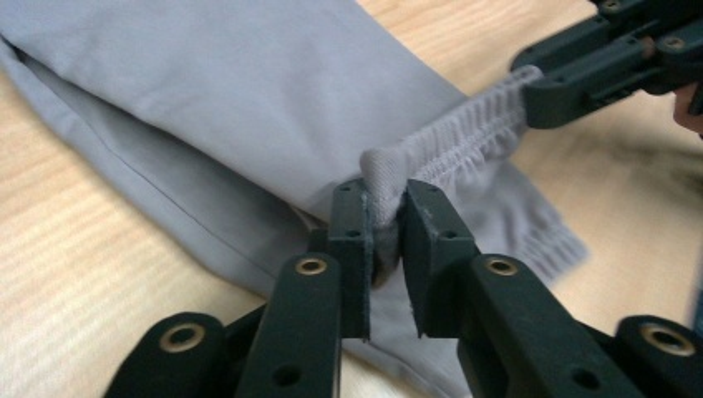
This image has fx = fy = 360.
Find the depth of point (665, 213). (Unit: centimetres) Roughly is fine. Roughly 22 cm from the viewpoint.
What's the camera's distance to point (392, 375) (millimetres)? 119 mm.
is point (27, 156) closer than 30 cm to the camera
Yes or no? Yes.
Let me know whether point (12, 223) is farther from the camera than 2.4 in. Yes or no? Yes.
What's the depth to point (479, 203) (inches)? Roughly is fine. Around 7 in.
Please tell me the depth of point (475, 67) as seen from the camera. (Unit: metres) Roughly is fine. It's about 0.26 m away.
